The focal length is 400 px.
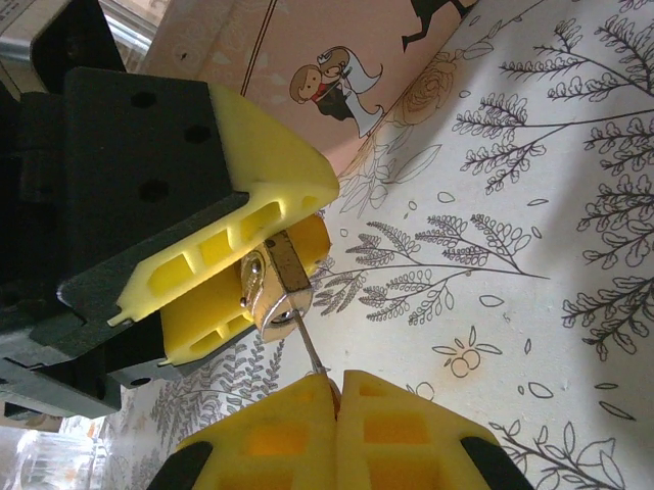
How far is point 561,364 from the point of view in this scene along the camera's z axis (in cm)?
8.4

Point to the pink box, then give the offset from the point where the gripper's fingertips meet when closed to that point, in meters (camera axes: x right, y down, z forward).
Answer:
[357,30], offset (0.008, -0.112, 0.048)

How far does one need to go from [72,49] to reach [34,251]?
0.09 m

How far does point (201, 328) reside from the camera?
115 mm

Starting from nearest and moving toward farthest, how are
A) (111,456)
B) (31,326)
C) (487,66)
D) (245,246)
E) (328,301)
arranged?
(31,326) → (245,246) → (487,66) → (328,301) → (111,456)

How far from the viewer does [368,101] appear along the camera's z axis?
159mm

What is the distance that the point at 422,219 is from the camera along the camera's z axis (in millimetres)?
129

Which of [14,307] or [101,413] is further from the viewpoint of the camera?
[101,413]

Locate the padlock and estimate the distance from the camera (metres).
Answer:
[274, 291], 0.100 metres

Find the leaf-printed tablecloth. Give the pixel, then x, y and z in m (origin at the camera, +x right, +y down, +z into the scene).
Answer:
[531,255], at (0.049, 0.003, 0.097)

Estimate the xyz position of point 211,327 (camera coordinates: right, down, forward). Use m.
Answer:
(-0.035, 0.024, 0.117)

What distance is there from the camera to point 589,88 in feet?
0.32

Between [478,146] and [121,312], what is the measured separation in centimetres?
10.6

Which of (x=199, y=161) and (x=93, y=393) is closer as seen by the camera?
(x=199, y=161)

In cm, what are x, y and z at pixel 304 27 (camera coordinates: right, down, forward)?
(-0.9, -7.5, 13.7)

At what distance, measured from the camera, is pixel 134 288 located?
0.08 meters

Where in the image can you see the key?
(313, 353)

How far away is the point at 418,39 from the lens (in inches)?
5.76

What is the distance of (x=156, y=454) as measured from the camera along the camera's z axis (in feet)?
0.77

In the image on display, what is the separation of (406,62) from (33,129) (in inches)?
4.81

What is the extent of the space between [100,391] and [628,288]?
131mm
